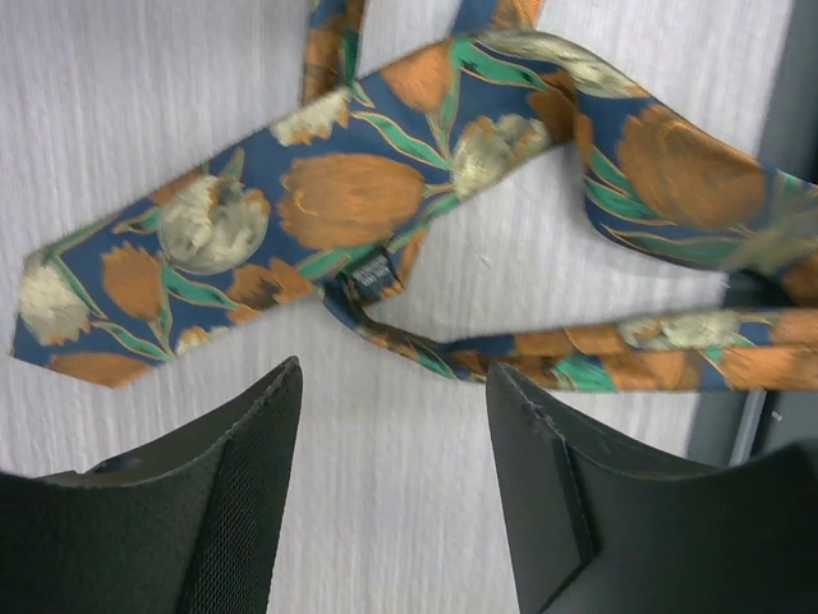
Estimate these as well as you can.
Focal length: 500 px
What are the components, in millimeters, of the vector that starts at the fingertips and ends at the orange flower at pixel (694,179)? Use camera axes x right, y down, z forward.
(107, -65, 31)
Please state where the necktie is relative to the camera as three numbers (x, y, z) in millimeters, using axes x right, y down, z forward.
(-37, -45, 213)
